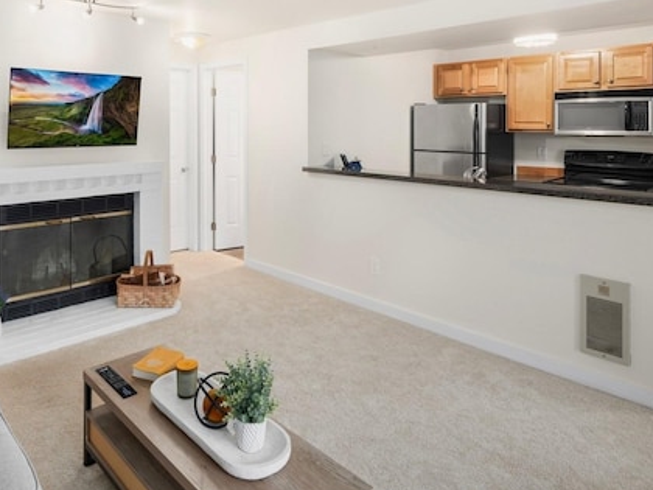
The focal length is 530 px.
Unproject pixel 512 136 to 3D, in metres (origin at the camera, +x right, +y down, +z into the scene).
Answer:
(1.84, -1.10, 5.58)

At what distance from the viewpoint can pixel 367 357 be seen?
365cm

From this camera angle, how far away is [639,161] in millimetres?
4843

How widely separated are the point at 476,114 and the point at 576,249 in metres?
1.78

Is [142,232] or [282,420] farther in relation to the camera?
[142,232]

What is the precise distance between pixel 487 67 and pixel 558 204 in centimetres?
251

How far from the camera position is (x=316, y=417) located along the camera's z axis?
2.84 metres

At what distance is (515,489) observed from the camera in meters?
2.39

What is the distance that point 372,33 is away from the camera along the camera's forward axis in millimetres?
4256

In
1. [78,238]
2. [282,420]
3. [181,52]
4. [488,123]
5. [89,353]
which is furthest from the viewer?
[181,52]

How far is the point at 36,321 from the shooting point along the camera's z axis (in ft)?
12.5

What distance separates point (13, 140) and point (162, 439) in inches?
109

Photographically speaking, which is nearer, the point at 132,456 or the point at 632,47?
the point at 132,456

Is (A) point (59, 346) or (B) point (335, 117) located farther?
(B) point (335, 117)

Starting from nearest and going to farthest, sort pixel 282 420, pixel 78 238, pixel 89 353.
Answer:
pixel 282 420, pixel 89 353, pixel 78 238

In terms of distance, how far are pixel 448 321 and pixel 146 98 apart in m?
3.04

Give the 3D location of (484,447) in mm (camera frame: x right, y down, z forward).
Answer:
(733, 955, 2694)

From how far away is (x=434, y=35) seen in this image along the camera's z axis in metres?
4.07

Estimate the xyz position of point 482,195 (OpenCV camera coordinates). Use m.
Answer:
(1.06, -0.35, 3.84)

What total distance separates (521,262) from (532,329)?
0.43m

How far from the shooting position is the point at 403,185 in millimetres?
4313

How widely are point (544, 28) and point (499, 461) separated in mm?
3039

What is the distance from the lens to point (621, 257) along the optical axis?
325 cm
